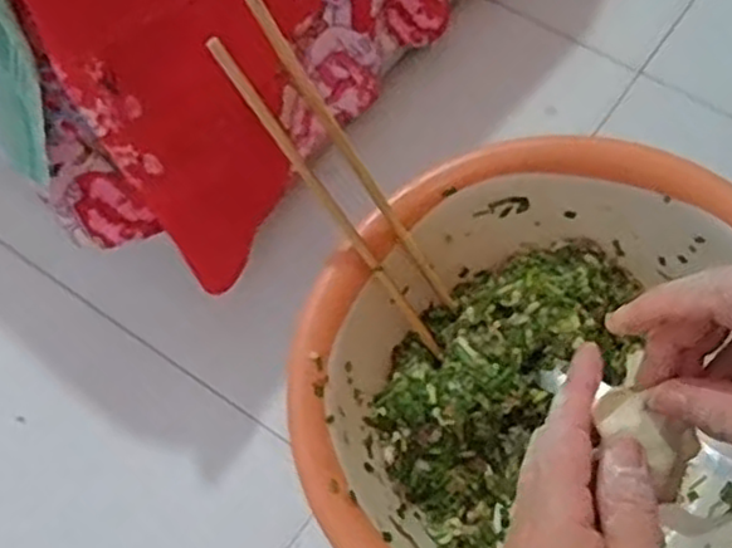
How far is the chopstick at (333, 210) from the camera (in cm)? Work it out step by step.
Endpoints: (209, 39), (440, 358)
Real span: about 21.5 cm
Span in pixels = sqrt((440 - 209)^2 + (358 - 39)^2) = 394 px
Focal length: about 830 px
Distance from the camera = focal length * real span / span in pixels = 830 * 21.5 / 394 = 45.3 cm
